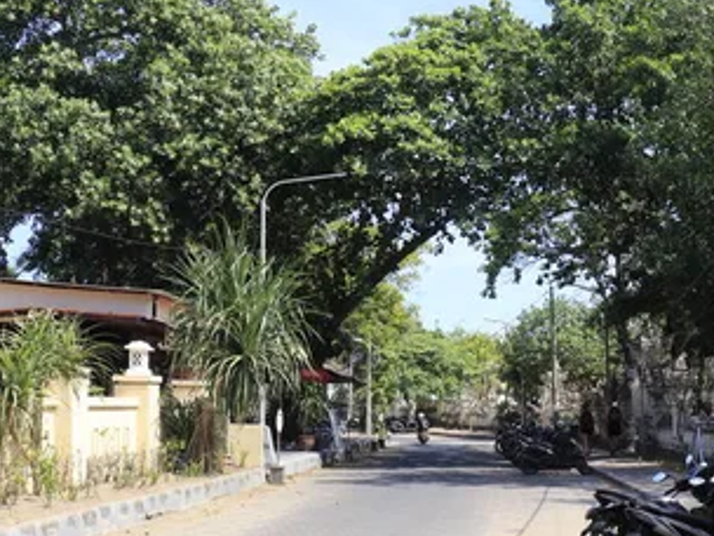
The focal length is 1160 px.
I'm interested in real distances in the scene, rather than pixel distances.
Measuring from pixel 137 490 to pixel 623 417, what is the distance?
1022 inches

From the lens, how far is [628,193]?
1124 inches

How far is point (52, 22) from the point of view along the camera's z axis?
101 ft

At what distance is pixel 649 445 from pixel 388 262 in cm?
937

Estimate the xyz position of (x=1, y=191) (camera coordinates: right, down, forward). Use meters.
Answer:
(-9.03, -1.92, 30.48)

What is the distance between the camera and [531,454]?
88.7ft

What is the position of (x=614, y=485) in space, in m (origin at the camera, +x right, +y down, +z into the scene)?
(5.22, 4.41, 23.18)

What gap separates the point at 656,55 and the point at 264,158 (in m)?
10.5

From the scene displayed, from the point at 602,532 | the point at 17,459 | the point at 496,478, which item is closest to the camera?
the point at 602,532

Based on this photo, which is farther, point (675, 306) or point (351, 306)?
point (351, 306)

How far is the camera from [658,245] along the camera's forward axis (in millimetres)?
25046

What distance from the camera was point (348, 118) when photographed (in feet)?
97.2

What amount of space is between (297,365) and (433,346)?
5450 centimetres

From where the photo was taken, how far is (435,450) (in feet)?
143

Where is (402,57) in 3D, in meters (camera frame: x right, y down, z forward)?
(1.22, -5.50, 30.87)

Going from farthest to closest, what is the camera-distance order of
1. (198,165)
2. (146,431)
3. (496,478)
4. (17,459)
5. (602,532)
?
(198,165)
(496,478)
(146,431)
(17,459)
(602,532)

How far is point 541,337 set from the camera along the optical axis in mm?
65444

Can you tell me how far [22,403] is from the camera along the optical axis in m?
14.7

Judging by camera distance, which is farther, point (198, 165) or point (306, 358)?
point (198, 165)

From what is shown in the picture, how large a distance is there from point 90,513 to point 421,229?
1891 centimetres

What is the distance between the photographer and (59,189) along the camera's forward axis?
28.9m

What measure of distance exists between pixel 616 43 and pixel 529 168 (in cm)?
365

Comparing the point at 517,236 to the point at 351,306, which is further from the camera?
the point at 351,306
